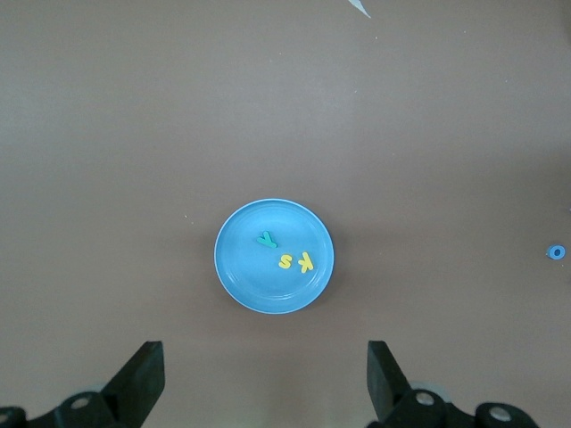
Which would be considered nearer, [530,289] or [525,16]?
[525,16]

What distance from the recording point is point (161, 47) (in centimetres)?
54.3

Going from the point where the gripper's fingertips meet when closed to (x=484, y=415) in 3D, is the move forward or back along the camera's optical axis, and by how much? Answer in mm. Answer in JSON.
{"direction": "back", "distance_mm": 69}

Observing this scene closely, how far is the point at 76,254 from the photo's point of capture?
0.61m

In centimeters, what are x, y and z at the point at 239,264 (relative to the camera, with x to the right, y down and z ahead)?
(-8.4, 8.0, 59.5)

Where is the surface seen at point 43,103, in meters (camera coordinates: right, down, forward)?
(-0.404, -0.188, 0.564)

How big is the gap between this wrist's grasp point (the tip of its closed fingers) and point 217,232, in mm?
444

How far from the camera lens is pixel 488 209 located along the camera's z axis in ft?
1.87

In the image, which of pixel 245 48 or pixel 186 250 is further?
pixel 186 250

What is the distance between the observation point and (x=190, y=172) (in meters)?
0.58

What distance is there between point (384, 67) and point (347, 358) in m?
0.50

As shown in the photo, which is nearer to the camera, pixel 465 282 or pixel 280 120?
pixel 280 120

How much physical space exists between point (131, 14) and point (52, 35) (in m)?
0.13

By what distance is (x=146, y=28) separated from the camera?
539mm

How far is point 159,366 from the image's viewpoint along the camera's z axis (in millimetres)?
144

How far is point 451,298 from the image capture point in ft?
1.97

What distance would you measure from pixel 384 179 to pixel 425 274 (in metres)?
0.18

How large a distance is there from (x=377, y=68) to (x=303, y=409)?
2.020ft

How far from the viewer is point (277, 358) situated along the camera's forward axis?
63.0 cm

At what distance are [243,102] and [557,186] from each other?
0.53 meters

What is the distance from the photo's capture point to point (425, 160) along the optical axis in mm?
560

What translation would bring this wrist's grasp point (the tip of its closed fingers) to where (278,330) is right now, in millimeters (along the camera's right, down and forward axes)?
(-7, 140, 456)

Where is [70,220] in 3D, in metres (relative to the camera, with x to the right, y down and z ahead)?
(-0.378, 0.005, 0.597)

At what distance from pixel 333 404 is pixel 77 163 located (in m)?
0.63

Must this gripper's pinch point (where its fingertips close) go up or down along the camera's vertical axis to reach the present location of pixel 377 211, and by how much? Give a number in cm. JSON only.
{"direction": "up", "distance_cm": 7.2}
